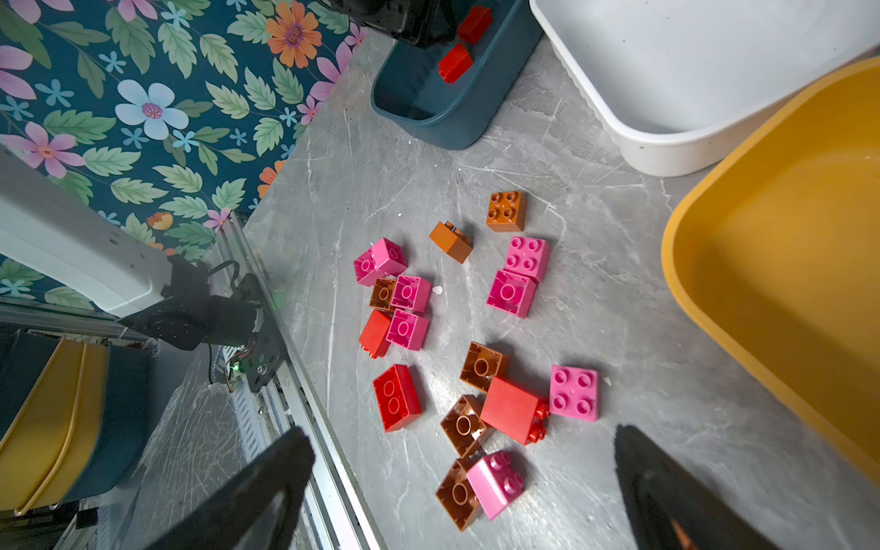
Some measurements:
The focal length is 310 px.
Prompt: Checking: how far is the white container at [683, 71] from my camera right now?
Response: 26.3cm.

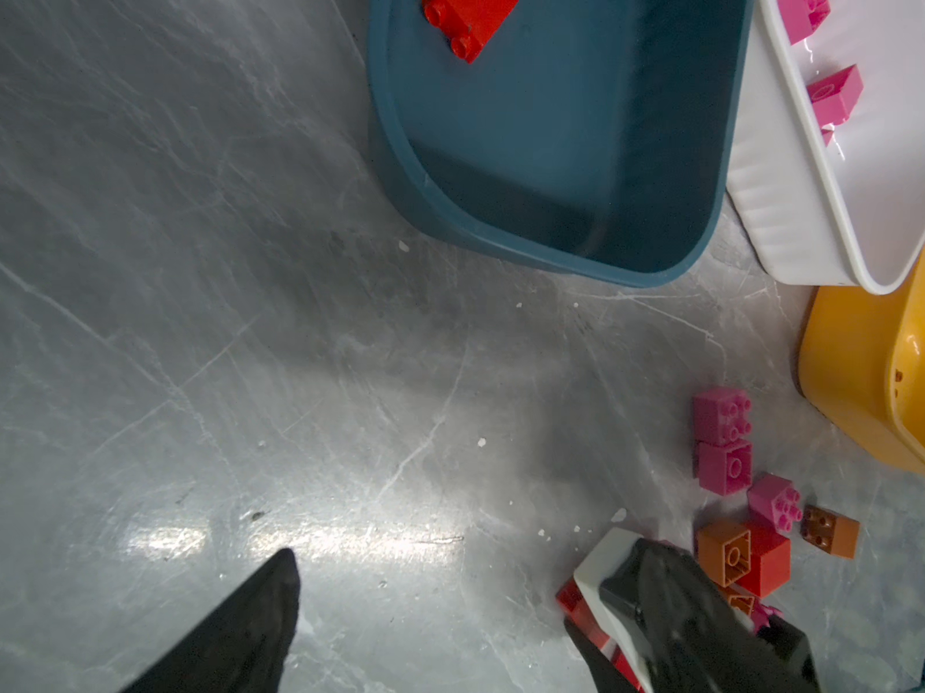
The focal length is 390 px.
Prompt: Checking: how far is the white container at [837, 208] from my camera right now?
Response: 22.5cm.

